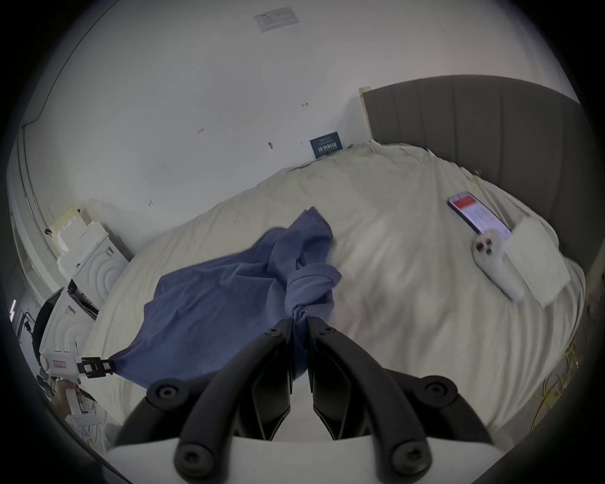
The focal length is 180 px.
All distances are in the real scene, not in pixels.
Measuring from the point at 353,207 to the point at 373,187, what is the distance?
0.107 meters

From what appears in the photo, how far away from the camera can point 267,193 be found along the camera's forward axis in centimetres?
75.9

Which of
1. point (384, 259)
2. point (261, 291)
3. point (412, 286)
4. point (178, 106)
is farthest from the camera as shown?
point (178, 106)

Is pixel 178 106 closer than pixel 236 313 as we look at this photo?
No

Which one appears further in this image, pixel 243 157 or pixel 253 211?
pixel 243 157

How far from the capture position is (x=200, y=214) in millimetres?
1110

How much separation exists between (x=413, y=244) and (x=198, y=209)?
1.248 m

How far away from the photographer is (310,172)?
76.6 cm

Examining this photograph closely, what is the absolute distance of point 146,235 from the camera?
113.6 centimetres

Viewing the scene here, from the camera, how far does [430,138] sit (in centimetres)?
42.6

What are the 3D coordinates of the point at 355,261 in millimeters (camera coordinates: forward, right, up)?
(313, 95, -34)

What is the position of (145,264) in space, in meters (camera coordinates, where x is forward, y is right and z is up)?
(0.769, -0.911, -0.125)

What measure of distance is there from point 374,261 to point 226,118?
1.052 meters

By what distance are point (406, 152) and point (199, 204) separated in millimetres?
1214

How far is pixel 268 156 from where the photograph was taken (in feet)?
3.190

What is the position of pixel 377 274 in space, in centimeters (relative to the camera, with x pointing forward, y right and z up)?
(27.7, 12.3, -5.3)

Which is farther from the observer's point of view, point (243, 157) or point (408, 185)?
point (243, 157)

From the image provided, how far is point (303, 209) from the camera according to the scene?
20.22 inches

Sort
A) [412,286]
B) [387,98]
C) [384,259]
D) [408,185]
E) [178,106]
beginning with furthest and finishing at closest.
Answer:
[178,106]
[387,98]
[408,185]
[384,259]
[412,286]

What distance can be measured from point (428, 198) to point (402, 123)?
43.3cm

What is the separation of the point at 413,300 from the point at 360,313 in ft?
0.265

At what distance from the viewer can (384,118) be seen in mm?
642

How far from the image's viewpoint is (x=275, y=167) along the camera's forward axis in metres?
1.014
